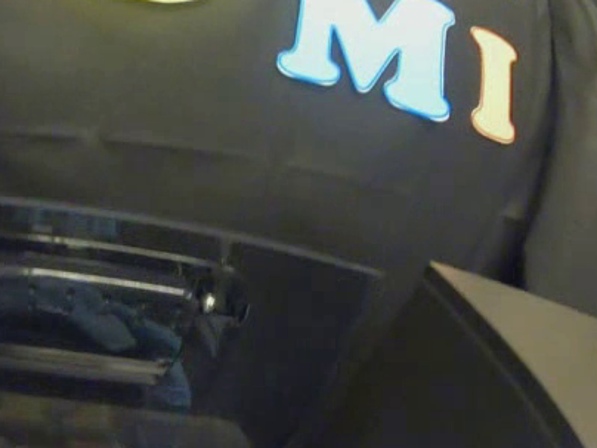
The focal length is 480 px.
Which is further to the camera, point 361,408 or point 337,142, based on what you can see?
point 337,142

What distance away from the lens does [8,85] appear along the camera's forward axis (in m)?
0.575

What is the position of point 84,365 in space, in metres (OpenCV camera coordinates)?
(-0.117, 0.091, 0.240)

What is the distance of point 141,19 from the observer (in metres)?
0.662

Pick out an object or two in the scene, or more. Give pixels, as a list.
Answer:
- dark see-through lid [22, 333]

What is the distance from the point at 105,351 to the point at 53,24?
1.933 ft

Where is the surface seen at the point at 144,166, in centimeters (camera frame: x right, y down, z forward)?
(-23.3, -10.6, 72.9)

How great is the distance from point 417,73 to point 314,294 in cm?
77.6

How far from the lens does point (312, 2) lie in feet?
2.578

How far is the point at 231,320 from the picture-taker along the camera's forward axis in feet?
0.869

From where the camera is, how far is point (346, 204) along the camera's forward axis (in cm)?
92.8

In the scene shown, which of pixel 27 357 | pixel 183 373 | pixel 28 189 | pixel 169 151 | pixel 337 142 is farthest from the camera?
pixel 337 142

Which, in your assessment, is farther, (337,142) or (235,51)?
(337,142)

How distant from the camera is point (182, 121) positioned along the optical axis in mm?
740

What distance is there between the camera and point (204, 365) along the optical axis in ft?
0.888

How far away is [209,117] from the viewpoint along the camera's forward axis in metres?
0.759

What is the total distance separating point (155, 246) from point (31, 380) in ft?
0.391
